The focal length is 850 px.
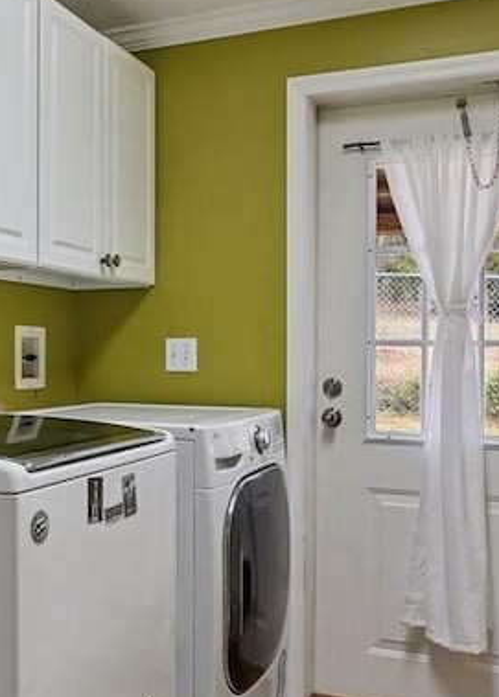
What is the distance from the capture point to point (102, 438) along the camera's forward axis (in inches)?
69.2

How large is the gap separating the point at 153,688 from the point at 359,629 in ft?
4.07

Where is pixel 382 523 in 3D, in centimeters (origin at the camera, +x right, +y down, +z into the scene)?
(44, 59, 289)

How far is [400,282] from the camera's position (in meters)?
2.91

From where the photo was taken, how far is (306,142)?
2.91 m

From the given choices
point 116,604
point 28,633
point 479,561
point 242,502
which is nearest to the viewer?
point 28,633

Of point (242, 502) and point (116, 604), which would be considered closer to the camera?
point (116, 604)

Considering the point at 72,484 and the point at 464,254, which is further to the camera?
the point at 464,254

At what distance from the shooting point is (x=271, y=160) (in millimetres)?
2905

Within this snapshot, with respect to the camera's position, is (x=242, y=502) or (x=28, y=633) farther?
(x=242, y=502)

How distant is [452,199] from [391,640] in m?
1.45

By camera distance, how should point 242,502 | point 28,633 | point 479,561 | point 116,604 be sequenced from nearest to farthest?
point 28,633 → point 116,604 → point 242,502 → point 479,561

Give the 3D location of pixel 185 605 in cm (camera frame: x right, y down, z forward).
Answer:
(-17, 66, 212)

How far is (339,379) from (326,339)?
0.48 ft

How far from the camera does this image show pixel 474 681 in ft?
9.12

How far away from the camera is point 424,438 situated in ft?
9.28

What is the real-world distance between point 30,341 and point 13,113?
87 centimetres

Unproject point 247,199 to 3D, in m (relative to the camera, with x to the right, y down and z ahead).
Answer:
(-0.02, -0.49, 2.92)

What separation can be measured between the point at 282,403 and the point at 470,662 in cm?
103

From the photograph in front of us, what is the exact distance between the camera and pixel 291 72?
9.56ft

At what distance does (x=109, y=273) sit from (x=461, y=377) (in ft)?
3.79

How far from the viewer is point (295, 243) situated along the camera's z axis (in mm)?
2858

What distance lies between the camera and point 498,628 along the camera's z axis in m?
2.76
